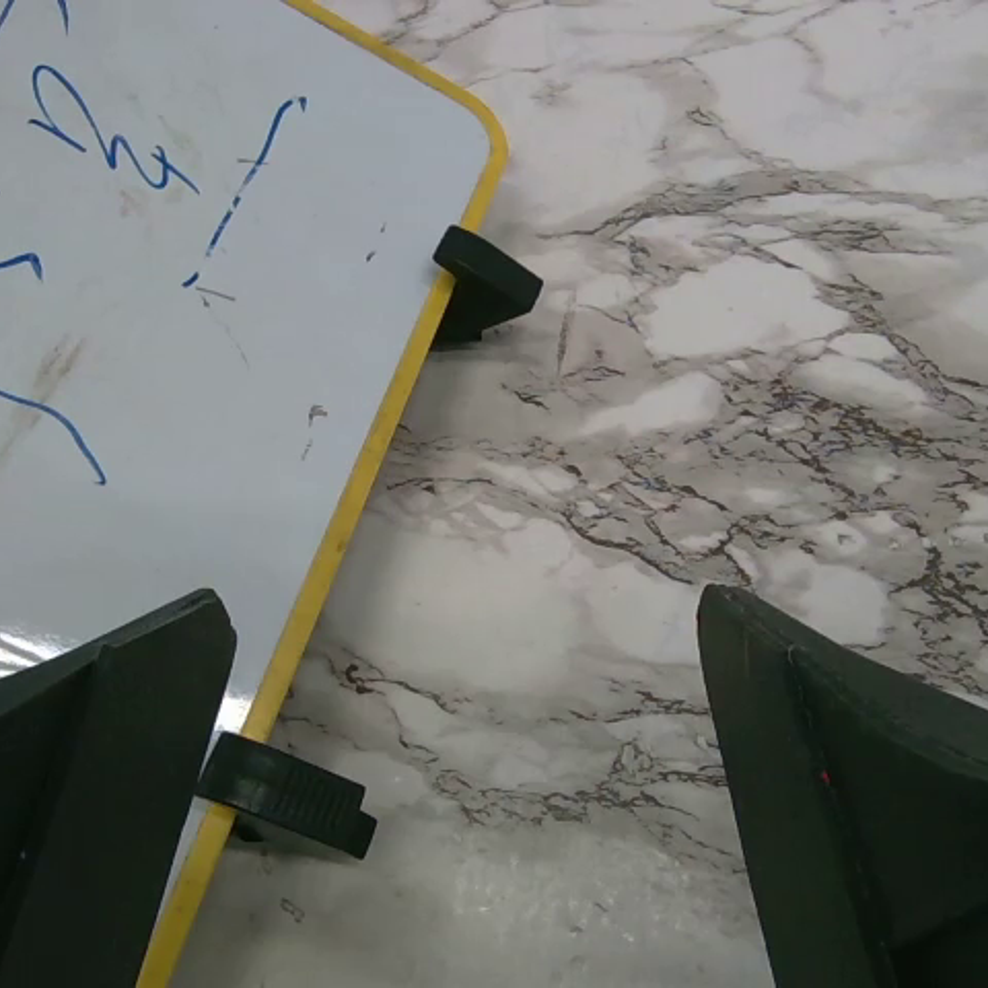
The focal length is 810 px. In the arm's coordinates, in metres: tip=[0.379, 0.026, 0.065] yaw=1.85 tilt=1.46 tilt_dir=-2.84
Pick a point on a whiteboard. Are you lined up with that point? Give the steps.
Whiteboard: pixel (138, 227)
Where the gripper would land, going straight down: (505, 702)
Error right in the picture: about -0.080 m
Error up in the picture: about 0.102 m
Picture right, in the arm's axes = (cos(yaw), sin(yaw)) = (cos(1.85), sin(1.85)) = (-0.276, 0.961)
Picture up, in the arm's axes = (-sin(yaw), cos(yaw)) = (-0.961, -0.276)
Move = error right * picture right + error up * picture up = -0.080 * (-0.276, 0.961) + 0.102 * (-0.961, -0.276) = (-0.076, -0.105) m
New position = tip + move = (0.379, 0.026) + (-0.076, -0.105) = (0.303, -0.079) m
Distance to move = sqrt((-0.076)^2 + (-0.105)^2) = 0.130 m
Lined up (within 0.02 m)? 0.130 >= 0.02, so no
